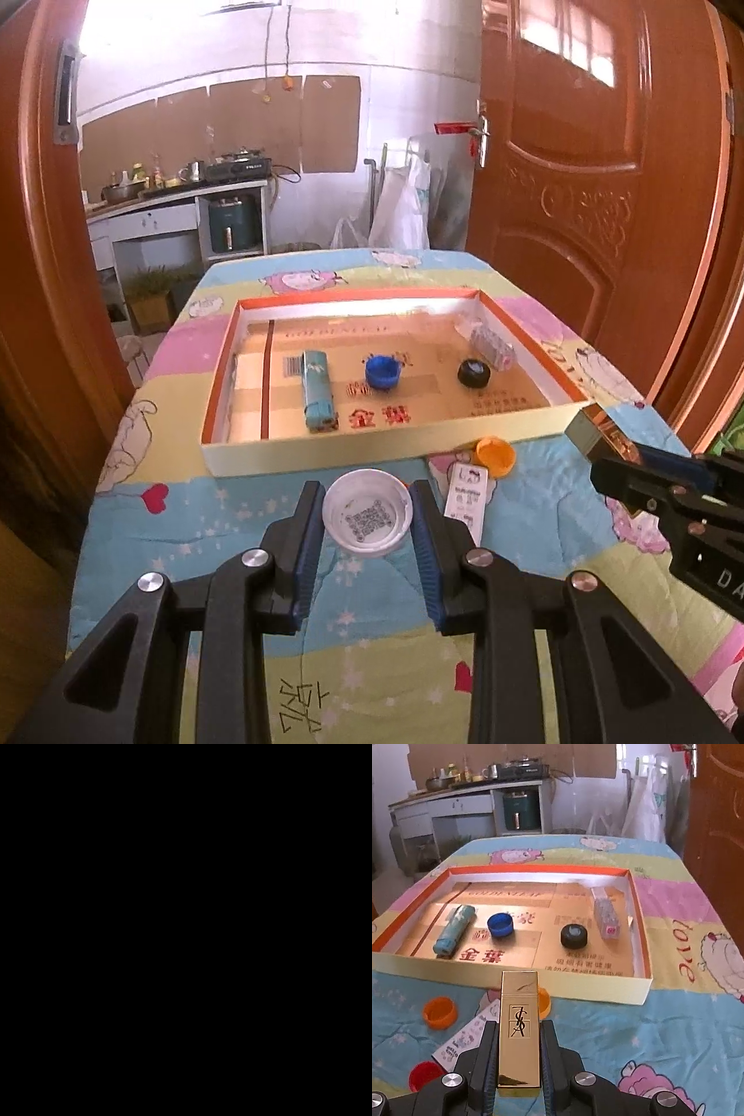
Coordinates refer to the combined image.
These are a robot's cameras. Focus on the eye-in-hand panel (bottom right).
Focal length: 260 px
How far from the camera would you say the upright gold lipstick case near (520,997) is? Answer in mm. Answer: 123 mm from the camera.
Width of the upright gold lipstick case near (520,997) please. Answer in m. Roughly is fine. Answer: Around 0.02 m, I'd say.
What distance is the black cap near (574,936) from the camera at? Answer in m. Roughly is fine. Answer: 0.27 m or so.
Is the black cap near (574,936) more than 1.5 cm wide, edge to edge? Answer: yes
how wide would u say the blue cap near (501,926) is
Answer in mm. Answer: I'd estimate 30 mm.
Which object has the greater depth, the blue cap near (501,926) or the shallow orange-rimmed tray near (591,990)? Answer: The blue cap sits farther back.
